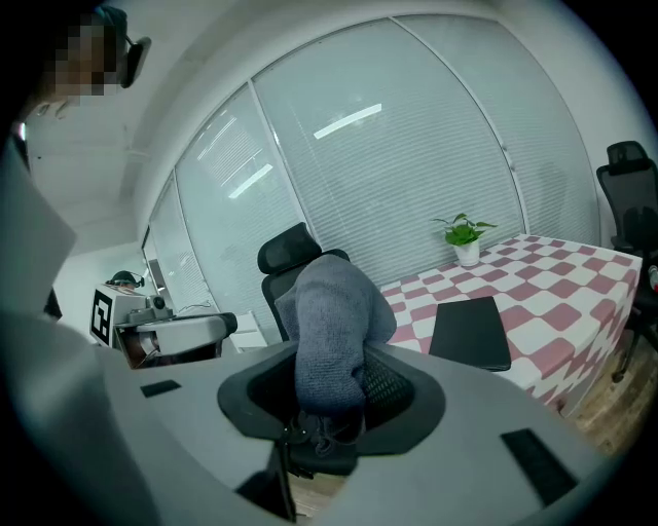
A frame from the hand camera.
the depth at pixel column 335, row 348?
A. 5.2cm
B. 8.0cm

B.

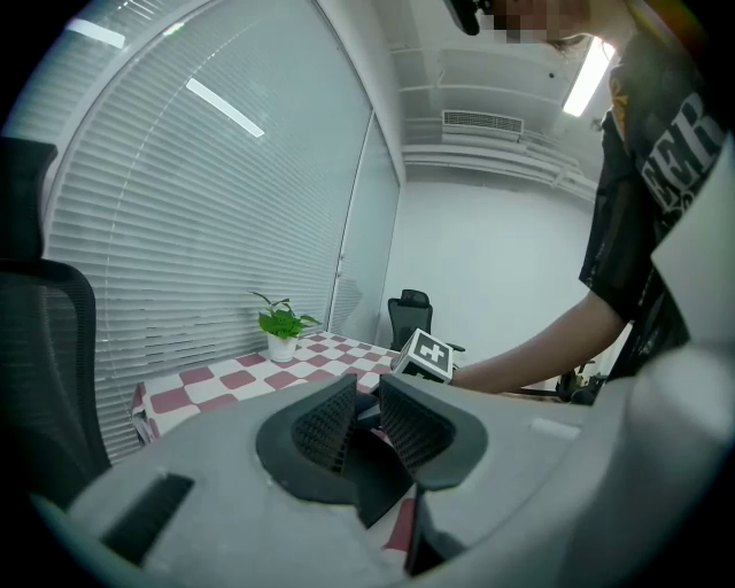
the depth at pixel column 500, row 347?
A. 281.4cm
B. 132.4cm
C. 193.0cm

C.

